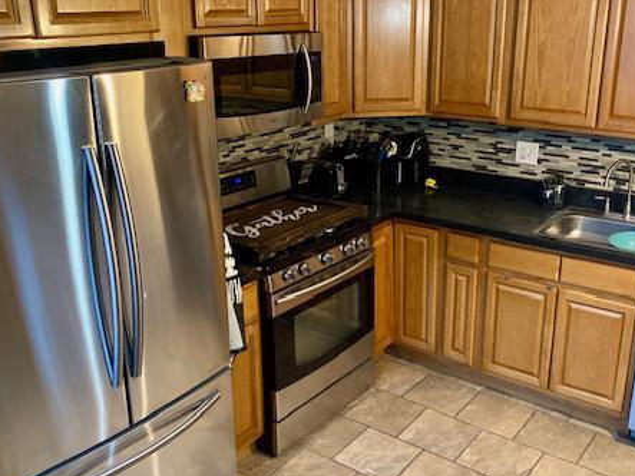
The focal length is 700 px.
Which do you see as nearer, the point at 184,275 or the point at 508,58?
the point at 184,275

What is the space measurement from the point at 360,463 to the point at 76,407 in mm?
1383

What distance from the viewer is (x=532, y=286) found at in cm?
311

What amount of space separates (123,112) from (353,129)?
2.31 metres

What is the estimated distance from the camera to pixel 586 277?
2.95 m

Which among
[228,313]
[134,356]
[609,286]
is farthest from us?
[609,286]

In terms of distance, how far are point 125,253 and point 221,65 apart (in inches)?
39.1

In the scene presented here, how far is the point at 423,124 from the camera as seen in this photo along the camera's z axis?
12.8ft

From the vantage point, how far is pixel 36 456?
190cm

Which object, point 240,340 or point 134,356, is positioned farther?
point 240,340

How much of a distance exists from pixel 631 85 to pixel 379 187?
4.44 ft

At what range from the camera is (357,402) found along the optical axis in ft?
11.1

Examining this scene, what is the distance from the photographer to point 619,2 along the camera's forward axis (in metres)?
2.84

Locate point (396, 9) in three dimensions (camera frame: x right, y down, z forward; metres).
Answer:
(0.38, -1.10, 3.35)

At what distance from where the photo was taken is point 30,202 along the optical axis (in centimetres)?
173

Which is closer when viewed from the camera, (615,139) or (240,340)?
(240,340)

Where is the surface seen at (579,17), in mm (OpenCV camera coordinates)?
(1125, -944, 2951)

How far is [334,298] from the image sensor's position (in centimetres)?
311

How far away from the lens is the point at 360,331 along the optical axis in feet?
10.8

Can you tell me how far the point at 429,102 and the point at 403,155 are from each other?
1.20 feet

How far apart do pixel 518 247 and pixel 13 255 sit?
2.13m

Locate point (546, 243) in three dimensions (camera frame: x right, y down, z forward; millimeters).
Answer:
(994, 22, 2989)

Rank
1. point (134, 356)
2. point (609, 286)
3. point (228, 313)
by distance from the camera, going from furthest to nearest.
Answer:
1. point (609, 286)
2. point (228, 313)
3. point (134, 356)
